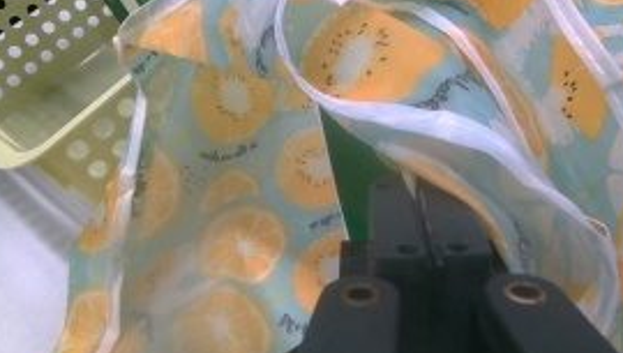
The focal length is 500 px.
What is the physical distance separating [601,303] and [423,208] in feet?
0.166

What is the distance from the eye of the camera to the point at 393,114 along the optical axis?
10.5cm

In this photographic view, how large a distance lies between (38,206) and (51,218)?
19 millimetres

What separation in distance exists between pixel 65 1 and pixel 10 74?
0.224 ft

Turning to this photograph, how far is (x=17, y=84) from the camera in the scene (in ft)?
1.308

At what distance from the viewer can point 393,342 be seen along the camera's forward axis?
0.061 meters

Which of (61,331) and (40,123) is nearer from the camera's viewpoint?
(61,331)

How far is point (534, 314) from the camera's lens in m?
0.064

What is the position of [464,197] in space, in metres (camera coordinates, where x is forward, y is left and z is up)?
(0.100, -0.032, -0.004)

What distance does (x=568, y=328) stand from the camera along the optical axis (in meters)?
0.061

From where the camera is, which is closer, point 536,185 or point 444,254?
point 444,254

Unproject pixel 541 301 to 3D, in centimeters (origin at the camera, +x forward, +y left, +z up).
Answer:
(6.7, -3.2, -1.8)

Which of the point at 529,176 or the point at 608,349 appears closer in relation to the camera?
the point at 608,349

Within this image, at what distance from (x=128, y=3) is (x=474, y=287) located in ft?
1.246

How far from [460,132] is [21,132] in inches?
14.78

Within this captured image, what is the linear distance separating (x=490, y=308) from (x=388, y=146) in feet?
0.152

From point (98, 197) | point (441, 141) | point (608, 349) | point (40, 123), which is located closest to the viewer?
point (608, 349)

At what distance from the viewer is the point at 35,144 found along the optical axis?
0.375m

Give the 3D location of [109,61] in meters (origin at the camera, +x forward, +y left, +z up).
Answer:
(0.414, 0.157, 0.091)

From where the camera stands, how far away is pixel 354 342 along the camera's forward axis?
6.1 cm

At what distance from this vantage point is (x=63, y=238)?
314mm

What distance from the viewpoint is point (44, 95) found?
1.340 feet

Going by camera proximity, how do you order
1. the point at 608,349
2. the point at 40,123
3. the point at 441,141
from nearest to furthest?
the point at 608,349 < the point at 441,141 < the point at 40,123
